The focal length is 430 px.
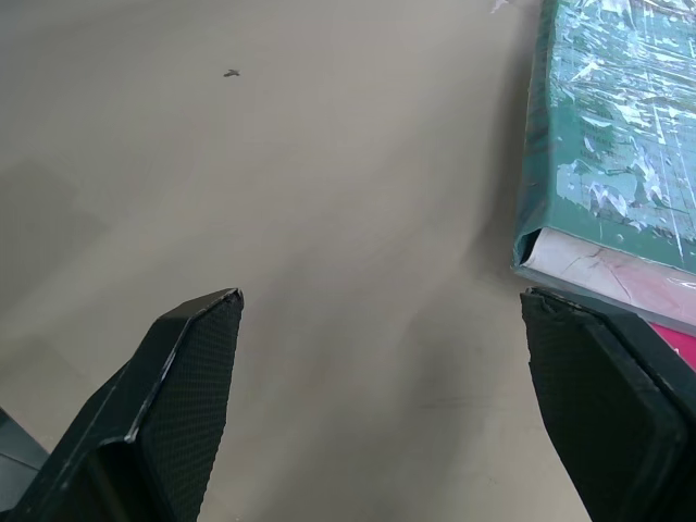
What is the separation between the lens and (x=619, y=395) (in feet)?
0.212

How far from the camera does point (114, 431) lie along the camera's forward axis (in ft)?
0.187

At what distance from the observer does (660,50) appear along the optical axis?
8.69 inches

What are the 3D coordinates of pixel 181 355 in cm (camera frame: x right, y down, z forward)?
(-2.6, 1.5, 6.8)

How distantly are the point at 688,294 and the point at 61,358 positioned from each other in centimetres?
21.0

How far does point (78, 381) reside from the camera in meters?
0.132

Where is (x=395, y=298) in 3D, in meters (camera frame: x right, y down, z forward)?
(0.019, 0.014, 0.154)

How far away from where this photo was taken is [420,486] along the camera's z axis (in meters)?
0.116

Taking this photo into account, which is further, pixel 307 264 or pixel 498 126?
pixel 498 126

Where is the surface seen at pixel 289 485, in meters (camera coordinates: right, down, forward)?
(-0.014, 0.059, 0.111)

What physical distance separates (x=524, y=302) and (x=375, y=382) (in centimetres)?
5.4

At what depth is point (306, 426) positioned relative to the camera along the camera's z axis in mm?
121

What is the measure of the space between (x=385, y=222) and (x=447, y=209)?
0.098ft

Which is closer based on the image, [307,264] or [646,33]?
[307,264]

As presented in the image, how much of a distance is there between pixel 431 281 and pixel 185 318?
0.105 meters

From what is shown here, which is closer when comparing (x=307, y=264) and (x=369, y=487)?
(x=369, y=487)

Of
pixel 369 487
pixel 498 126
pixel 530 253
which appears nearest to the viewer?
pixel 369 487

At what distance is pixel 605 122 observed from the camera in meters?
0.178

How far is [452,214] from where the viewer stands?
0.600ft

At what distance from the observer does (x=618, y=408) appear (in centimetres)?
6.5

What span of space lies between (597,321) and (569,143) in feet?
0.383

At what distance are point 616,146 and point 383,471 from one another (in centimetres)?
15.2

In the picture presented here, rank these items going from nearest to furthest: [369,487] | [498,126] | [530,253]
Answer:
1. [369,487]
2. [530,253]
3. [498,126]
